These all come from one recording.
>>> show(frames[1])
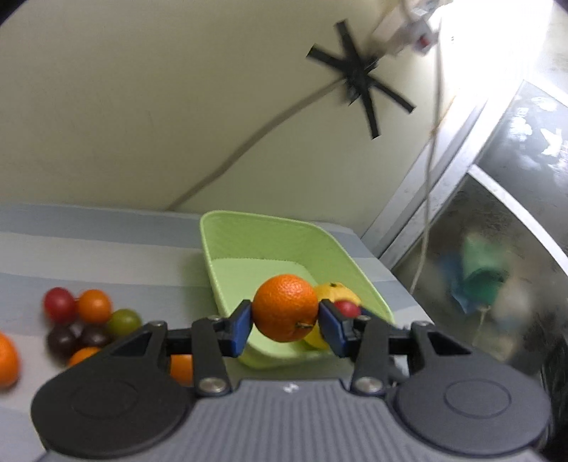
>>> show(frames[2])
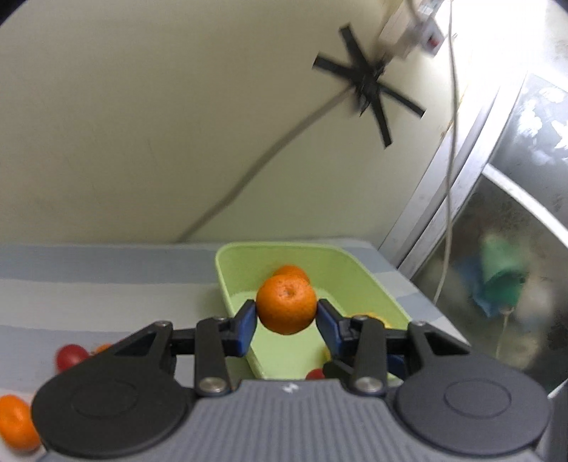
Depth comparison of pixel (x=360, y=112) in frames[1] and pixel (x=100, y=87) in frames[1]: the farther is pixel (x=360, y=112) in frames[1].
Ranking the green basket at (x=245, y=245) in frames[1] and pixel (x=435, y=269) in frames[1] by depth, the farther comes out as pixel (x=435, y=269) in frames[1].
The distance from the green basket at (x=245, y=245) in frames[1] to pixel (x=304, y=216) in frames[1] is 189 mm.
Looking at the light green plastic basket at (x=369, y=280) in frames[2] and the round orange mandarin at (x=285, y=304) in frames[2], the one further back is the light green plastic basket.
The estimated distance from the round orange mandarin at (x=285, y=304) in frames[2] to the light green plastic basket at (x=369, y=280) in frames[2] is 192 mm.
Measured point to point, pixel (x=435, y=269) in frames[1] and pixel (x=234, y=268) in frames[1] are 464 mm apart.
